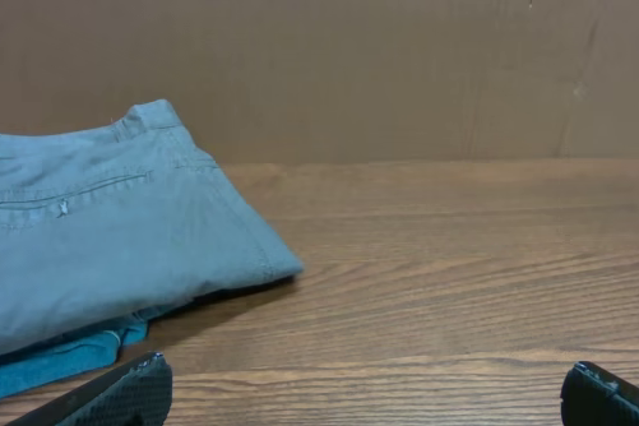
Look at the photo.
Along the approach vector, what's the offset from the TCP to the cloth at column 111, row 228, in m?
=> Around 0.207 m to go.
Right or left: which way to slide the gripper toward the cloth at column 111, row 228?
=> Confirmed: left.
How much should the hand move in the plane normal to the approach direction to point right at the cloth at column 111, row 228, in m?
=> Move 0.195 m to the left and 0.063 m down.
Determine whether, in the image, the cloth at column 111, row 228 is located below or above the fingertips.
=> In the image, the cloth at column 111, row 228 is above the fingertips.
